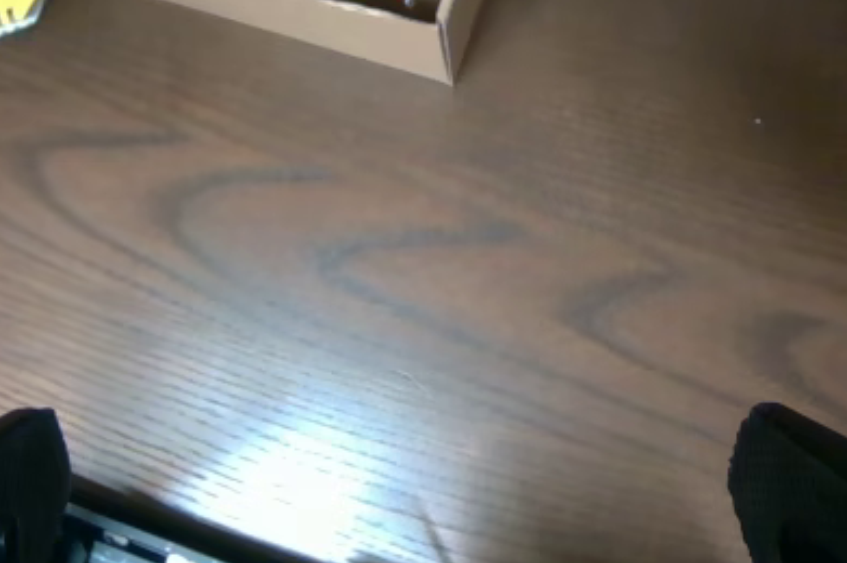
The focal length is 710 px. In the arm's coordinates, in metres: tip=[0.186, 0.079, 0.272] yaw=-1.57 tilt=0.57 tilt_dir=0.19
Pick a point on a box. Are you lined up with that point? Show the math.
Box: at (349, 20)
Where the gripper would land: (460, 337)
Offset right in the image ≈ -0.046 m
Offset up in the image ≈ 0.145 m
Image right, in the arm's axes = (cos(yaw), sin(yaw)) = (cos(-1.57), sin(-1.57)) = (0.001, -1.000)
Image up, in the arm's axes = (-sin(yaw), cos(yaw)) = (1.000, 0.001)
Move = offset right · image right + offset up · image up = -0.046 · (0.001, -1.000) + 0.145 · (1.000, 0.001) = (0.145, 0.046) m
Target = tip + move = (0.186, 0.079) + (0.145, 0.046) = (0.331, 0.125) m
Length of the move = √(0.145² + 0.046²) = 0.152 m
Lined up (within 0.02 m)? 0.152 ≥ 0.02, so no
